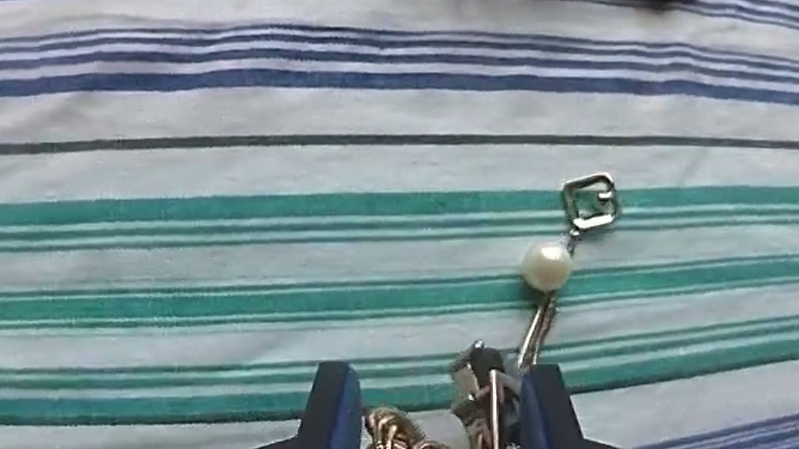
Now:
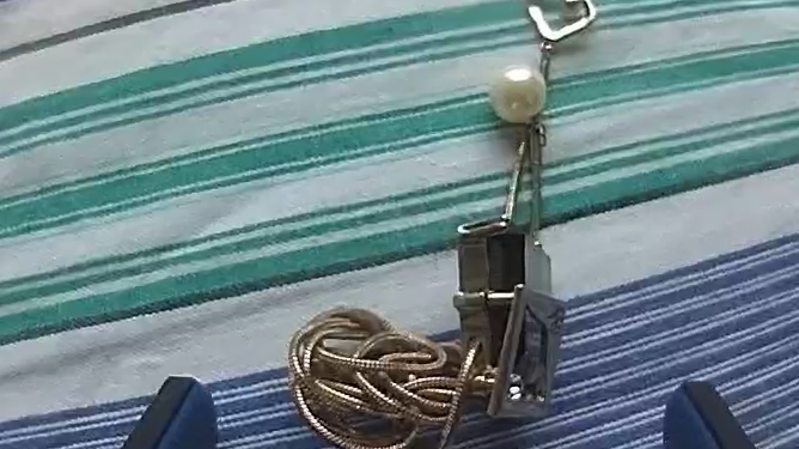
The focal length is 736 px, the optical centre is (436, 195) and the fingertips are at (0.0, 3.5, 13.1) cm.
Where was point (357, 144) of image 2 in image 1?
[400, 304]
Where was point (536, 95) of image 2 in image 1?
[562, 271]
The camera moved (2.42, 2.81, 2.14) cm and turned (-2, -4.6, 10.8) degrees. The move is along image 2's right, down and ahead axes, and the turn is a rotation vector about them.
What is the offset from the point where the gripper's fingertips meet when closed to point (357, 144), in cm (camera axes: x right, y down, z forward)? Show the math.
Same point in image 1: (400, 304)
Lens distortion: small
Corrected for the turn = (400, 304) rotated by (2, 4.6, -10.8) degrees = (477, 277)
Shift in y = 277 - 144 = 133 px
Pixels from centre = 277 - 195 = 82 px
Depth = (focal length · move down - pixels from centre · move ahead) / shift = (736 · 2.81 - 82 · 2.14) / 133 = (2068.16 - 175.48) / 133 = 1892.68 / 133 = 14.2 cm
Right of the camera = (x - centre x) · depth / focal length = (357 - 436) · 14.2 / 736 = -1.5 cm
Down from the camera = (y - centre y) · depth / focal length = (144 - 195) · 14.2 / 736 = -1.0 cm
Offset = (right, down, depth) - fingertips = (-1.5, -1.0, 14.2) - (0.0, 3.5, 13.1) = (-1.5, -4.5, 1.1) cm
Is that point where the fingertips would close? no
